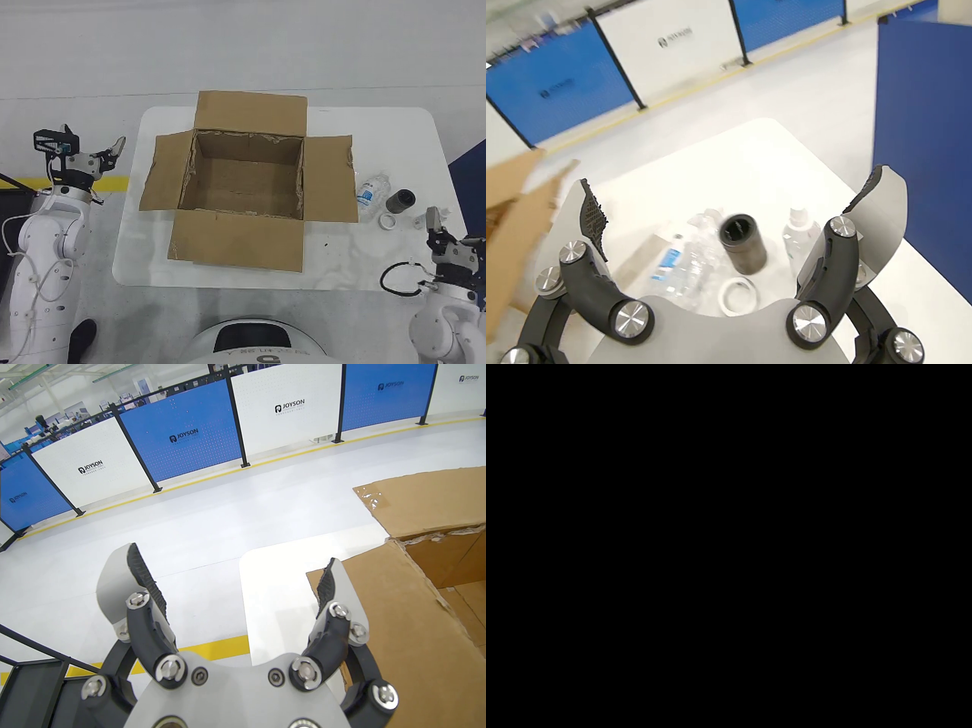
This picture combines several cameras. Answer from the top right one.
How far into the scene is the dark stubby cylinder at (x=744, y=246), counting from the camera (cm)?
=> 28.3
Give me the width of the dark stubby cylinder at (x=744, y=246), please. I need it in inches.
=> 1.8
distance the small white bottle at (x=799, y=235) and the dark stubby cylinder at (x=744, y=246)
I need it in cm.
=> 7.3
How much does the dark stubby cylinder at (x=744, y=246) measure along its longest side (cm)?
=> 8.1
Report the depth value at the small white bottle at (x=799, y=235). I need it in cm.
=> 24.0
